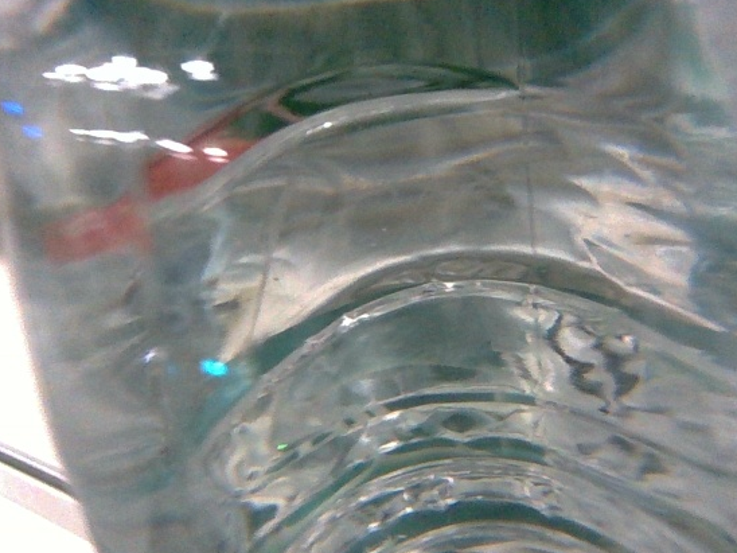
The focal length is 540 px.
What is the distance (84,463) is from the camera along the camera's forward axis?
219mm

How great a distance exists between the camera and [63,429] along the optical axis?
0.232 m

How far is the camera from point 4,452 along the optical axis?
260mm

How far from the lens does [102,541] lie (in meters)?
0.195

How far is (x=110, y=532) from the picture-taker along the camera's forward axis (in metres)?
0.195
